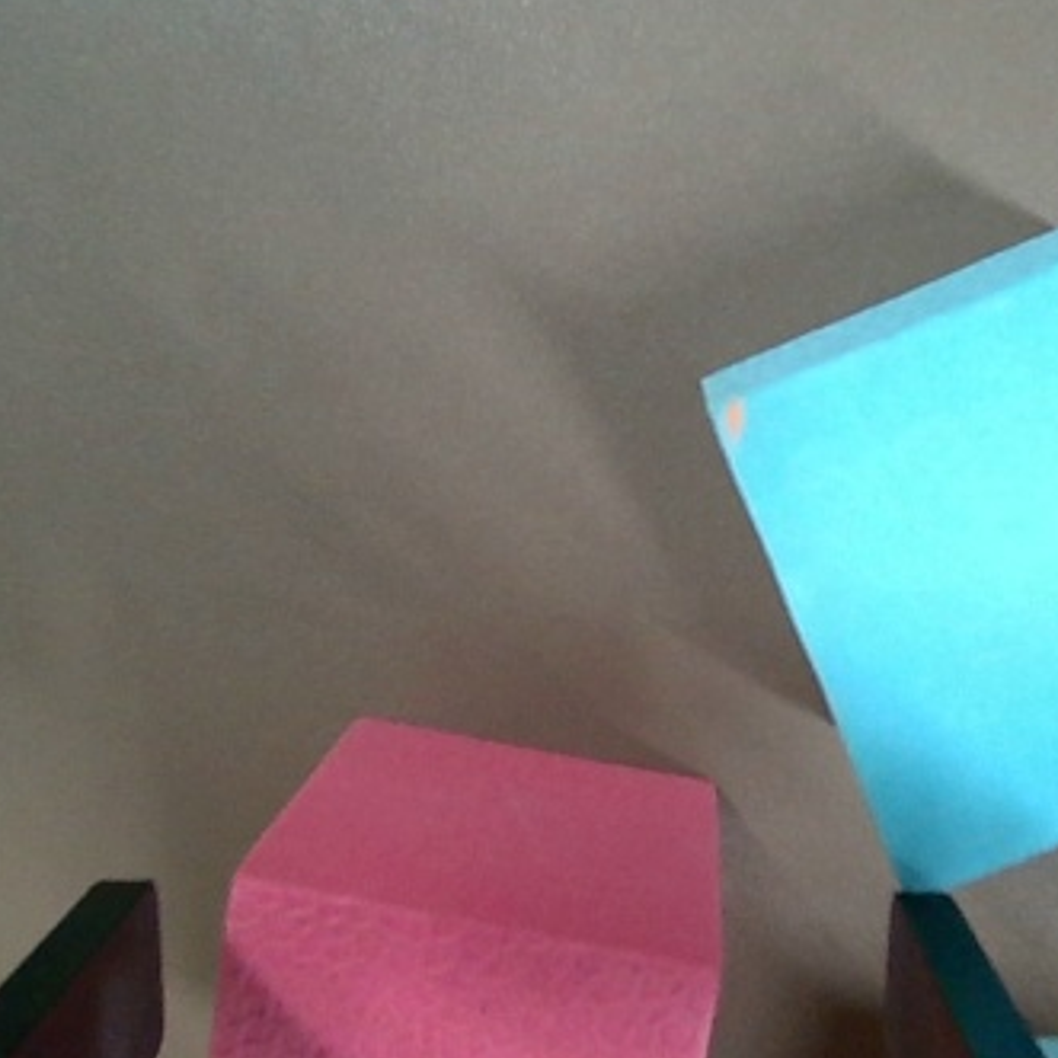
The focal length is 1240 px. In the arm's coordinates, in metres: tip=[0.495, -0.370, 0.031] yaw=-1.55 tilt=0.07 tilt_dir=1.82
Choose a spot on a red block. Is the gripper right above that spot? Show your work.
Red block: pixel (484, 986)
Spot straight below the gripper: (526, 952)
Offset right in the picture ≈ -0.001 m
Offset up in the picture ≈ 0.009 m, ignoring height (the point only appears below the landing spot because of the viewpoint)
Picture right, in the arm's axes = (cos(yaw), sin(yaw)) = (cos(-1.55), sin(-1.55)) = (0.021, -1.000)
Picture up, in the arm's axes = (-sin(yaw), cos(yaw)) = (1.000, 0.021)
Move = offset right × picture right + offset up × picture up = -0.001 × (0.021, -1.000) + 0.009 × (1.000, 0.021) = (0.009, 0.001) m
New position = tip + move = (0.495, -0.370) + (0.009, 0.001) = (0.504, -0.369) m
Distance to move = √(0.009² + 0.001²) = 0.009 m
Lined up (within 0.02 m)? 0.009 < 0.02, so yes
